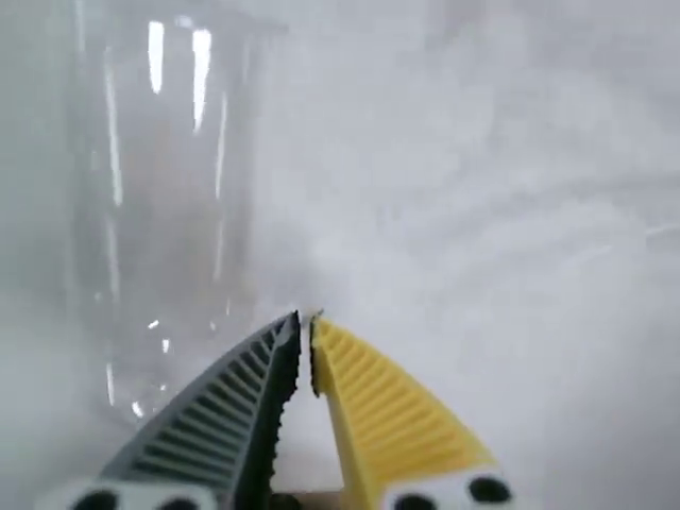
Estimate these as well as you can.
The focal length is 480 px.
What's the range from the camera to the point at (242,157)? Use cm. Roughly 13 cm.
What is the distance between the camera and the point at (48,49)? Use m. Roughly 0.12 m.
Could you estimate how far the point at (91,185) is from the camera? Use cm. Roughly 14 cm.
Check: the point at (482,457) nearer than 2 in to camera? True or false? False.
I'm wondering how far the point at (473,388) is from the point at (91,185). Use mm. Roughly 141 mm.
